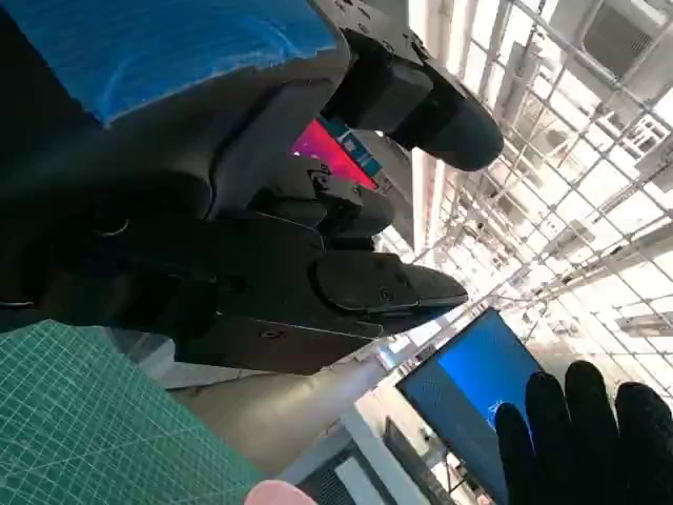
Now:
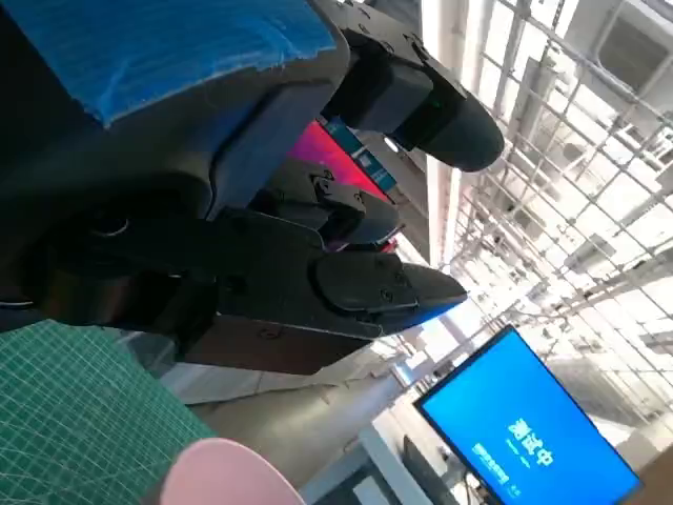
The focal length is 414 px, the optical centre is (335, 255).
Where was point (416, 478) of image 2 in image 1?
[398, 458]
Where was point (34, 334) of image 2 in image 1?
hidden
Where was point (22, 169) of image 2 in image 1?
on the gripper
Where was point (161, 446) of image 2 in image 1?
[134, 428]
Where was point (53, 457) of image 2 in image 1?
[12, 439]
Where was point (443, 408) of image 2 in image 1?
[424, 390]
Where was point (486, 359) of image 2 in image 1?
[467, 342]
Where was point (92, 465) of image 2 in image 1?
[57, 447]
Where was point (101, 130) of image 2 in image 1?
on the gripper
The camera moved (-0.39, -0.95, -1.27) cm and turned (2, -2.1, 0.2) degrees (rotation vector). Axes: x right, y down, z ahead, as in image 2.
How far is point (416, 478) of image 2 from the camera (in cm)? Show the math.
Match in image 1: (398, 458)
Lens distortion: small
With the camera's turn undone = (398, 458) rotated by (-2, 2.1, -0.2) degrees = (416, 477)
Parallax in y = 477 − 478 = -1 px, too small to triangulate
Depth ≈ 97.4 cm
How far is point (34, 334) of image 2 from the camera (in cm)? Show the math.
Match in image 1: hidden, so can't triangulate
Depth ≈ 33.2 cm
